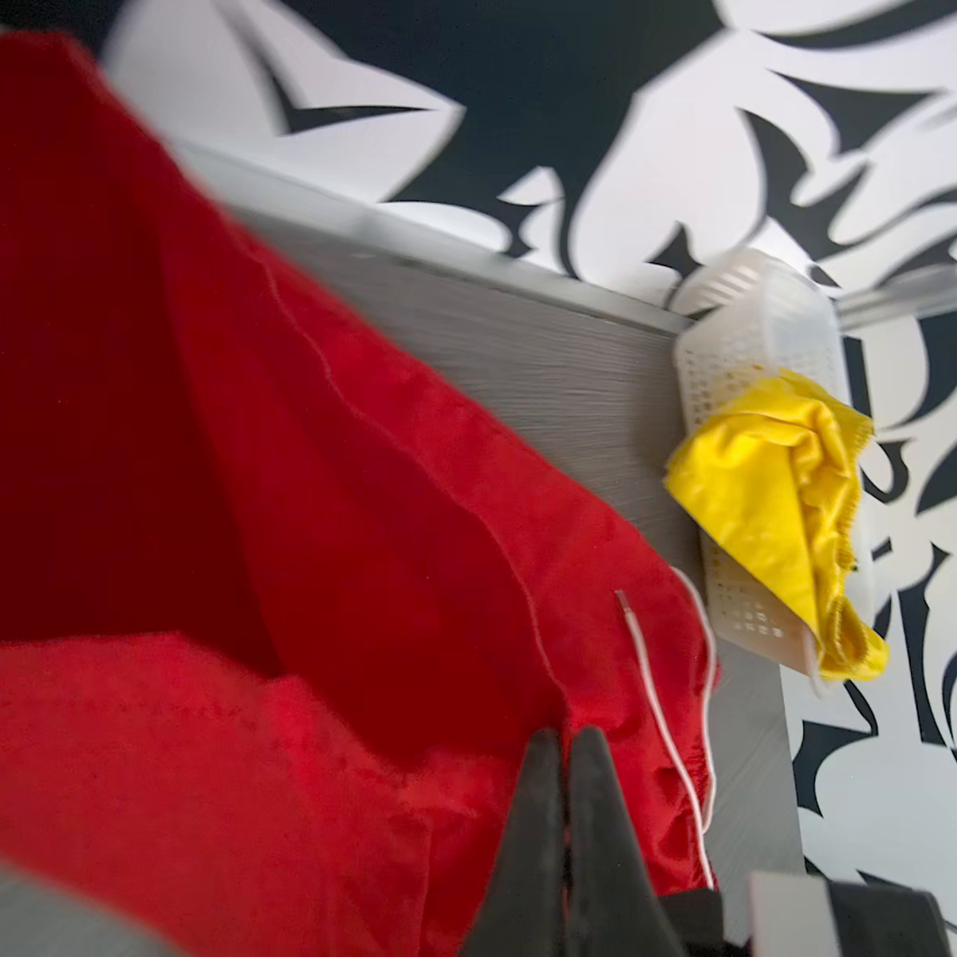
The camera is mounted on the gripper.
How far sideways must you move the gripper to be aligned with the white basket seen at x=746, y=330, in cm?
16.7 cm right
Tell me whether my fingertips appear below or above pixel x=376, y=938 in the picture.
Above
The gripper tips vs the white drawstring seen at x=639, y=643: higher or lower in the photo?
Lower
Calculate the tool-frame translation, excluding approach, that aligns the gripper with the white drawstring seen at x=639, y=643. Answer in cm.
6.3 cm right, then 19.7 cm down
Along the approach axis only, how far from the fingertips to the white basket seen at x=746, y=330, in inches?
Roughly 15.5 in
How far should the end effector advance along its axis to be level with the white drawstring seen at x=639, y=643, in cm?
Roughly 23.0 cm
